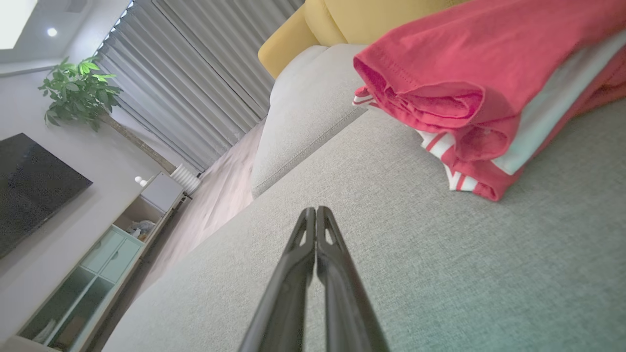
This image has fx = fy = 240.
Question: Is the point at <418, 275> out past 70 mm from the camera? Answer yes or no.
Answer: Yes.

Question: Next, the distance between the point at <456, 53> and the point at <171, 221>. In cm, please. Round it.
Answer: 335 cm.

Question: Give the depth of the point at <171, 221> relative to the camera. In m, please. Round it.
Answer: 2.92 m.

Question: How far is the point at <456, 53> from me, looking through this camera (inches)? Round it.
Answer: 6 in.

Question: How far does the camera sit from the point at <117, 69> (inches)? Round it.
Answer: 122 in.

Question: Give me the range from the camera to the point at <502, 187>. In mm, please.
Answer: 141 mm.

